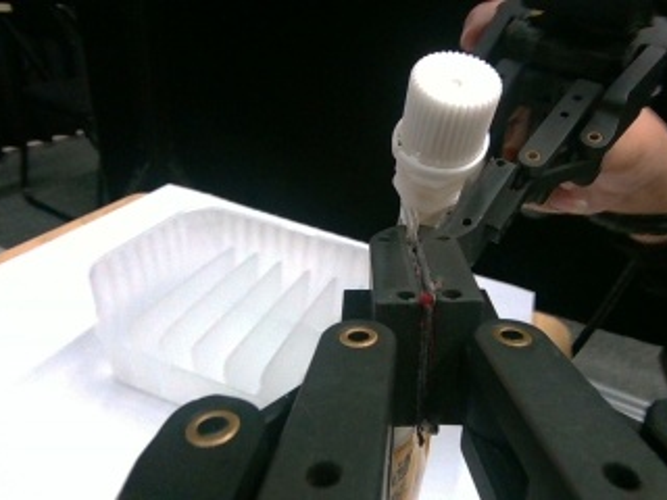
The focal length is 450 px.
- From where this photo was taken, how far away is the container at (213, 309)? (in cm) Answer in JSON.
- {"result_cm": 34.4}
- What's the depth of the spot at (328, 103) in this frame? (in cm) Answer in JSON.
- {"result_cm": 103.4}
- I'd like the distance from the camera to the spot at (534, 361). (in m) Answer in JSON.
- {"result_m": 0.060}
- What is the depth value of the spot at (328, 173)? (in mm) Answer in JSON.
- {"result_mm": 1119}
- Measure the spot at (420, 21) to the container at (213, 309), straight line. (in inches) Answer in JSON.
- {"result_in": 30.8}
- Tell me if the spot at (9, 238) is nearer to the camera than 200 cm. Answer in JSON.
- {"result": true}
